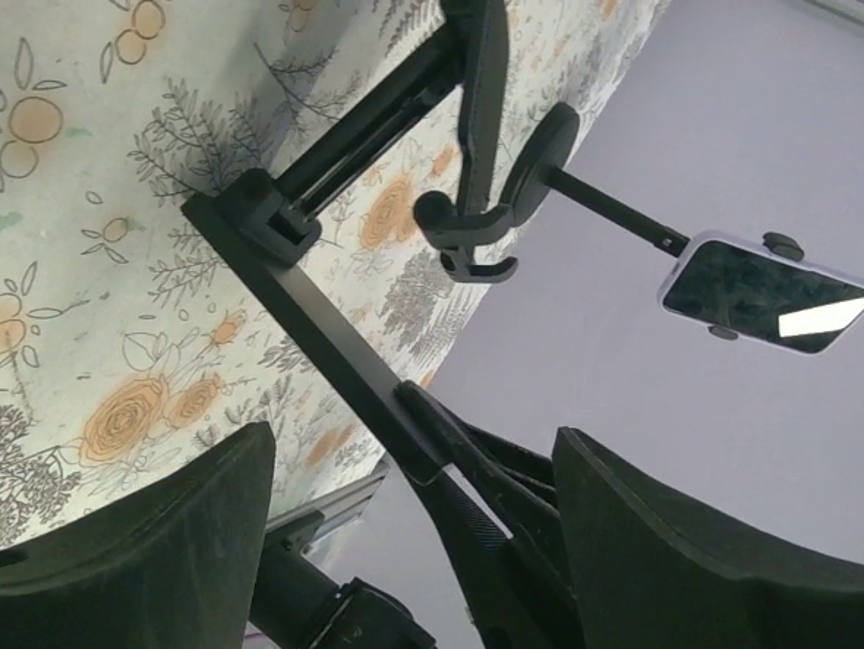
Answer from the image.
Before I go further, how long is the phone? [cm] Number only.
14.6
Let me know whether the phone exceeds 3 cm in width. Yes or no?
Yes
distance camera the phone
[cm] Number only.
47.8
